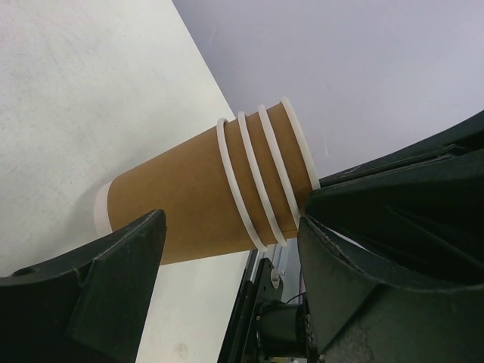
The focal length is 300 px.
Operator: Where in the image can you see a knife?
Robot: I don't see any knife in this image.
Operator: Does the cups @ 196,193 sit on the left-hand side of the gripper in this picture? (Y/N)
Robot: Y
